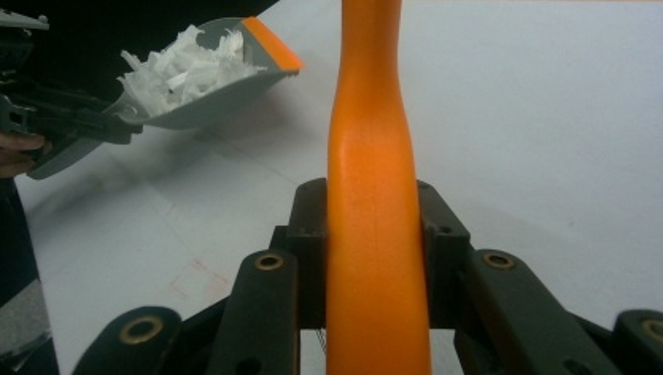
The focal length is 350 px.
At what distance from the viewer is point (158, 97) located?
0.289 m

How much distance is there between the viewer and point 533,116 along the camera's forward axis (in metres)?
0.242

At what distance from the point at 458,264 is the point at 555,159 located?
0.178 m

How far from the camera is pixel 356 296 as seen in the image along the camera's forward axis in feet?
0.248

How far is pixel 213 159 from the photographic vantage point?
1.084ft

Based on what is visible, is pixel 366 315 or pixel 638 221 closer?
pixel 366 315

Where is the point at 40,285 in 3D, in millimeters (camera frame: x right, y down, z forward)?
(-249, 84, 292)

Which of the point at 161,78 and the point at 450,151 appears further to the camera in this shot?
the point at 161,78

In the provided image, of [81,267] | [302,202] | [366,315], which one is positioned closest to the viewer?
[366,315]

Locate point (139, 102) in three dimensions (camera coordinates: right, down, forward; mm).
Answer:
(-164, -72, 292)

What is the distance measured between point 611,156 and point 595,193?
0.030 m

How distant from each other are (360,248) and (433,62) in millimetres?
294

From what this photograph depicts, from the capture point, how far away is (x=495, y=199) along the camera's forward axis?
0.681ft

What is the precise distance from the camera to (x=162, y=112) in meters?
0.281

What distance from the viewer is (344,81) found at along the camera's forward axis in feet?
0.334

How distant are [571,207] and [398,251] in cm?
16.1

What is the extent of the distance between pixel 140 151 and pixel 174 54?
0.135 meters

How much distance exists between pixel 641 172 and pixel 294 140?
240mm

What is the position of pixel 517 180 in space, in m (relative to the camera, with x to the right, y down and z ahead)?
(0.115, -0.004, 0.212)

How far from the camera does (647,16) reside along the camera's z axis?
27.4cm

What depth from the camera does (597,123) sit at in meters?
0.221

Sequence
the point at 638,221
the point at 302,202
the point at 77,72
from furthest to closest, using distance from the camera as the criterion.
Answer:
the point at 77,72
the point at 638,221
the point at 302,202

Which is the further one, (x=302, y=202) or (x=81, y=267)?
(x=81, y=267)
